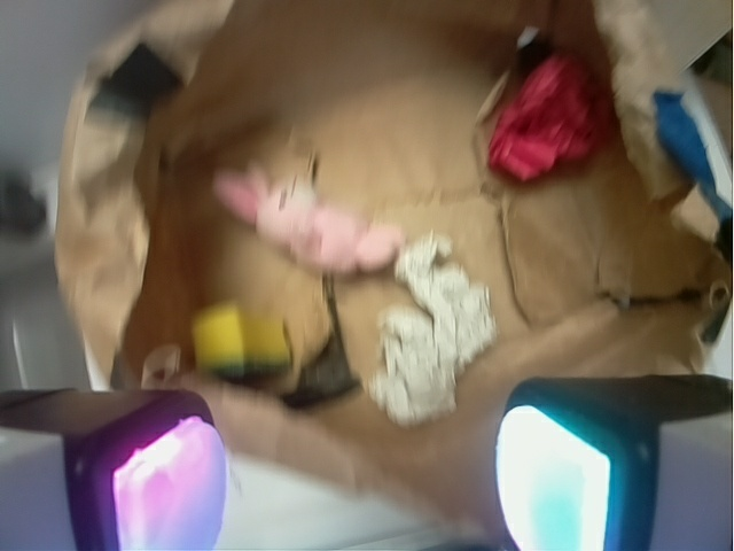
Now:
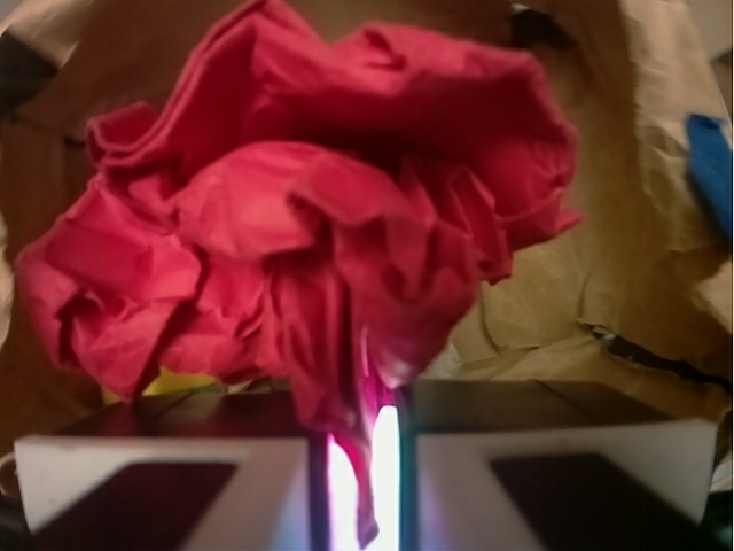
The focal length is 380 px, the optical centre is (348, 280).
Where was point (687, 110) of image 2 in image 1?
[652, 90]
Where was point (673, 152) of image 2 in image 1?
[645, 122]
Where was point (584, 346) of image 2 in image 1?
[604, 311]
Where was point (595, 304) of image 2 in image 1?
[609, 275]
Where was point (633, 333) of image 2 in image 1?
[643, 288]
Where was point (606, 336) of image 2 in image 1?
[622, 301]
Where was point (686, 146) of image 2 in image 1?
[653, 115]
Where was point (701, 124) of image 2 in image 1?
[664, 100]
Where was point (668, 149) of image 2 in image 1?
[641, 121]
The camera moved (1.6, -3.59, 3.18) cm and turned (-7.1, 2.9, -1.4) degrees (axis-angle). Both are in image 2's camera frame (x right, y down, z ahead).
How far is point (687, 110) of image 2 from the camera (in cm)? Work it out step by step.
Match in image 1: (652, 90)
Lens distortion: too large to triangulate
Estimated depth ≈ 8.8 cm
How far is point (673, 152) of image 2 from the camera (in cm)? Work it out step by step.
Match in image 1: (645, 122)
Lens distortion: too large to triangulate
Estimated depth ≈ 9.2 cm
